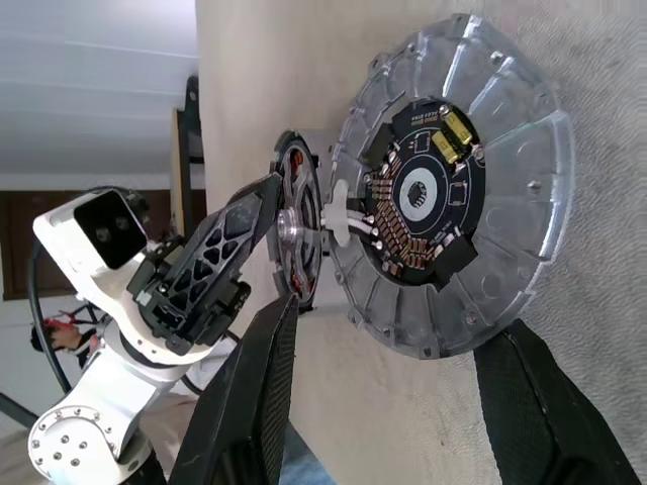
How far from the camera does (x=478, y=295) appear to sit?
0.291 feet

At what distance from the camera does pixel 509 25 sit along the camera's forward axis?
0.342ft

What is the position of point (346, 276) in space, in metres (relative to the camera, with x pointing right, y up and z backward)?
(0.010, -0.012, -0.141)

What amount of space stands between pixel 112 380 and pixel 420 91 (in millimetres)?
236

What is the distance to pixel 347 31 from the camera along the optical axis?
19.5 centimetres

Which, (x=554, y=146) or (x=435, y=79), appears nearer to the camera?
(x=554, y=146)

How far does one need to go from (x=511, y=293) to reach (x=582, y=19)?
0.066 metres

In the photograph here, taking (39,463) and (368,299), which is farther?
(39,463)

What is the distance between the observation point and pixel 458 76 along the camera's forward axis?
94mm

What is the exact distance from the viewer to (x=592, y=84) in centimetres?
8.9

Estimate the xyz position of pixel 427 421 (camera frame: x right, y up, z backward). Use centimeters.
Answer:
(4.2, -7.0, -15.4)

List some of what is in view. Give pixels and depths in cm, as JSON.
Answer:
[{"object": "lid", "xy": [455, 181], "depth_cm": 9.9}]

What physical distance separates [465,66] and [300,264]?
0.115 metres

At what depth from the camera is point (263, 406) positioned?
0.217ft

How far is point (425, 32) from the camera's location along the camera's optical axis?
0.331 feet

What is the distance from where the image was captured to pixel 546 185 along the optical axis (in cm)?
7.6

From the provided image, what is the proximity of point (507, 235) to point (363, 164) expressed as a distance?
6.4 centimetres

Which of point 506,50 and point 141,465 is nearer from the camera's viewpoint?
point 506,50
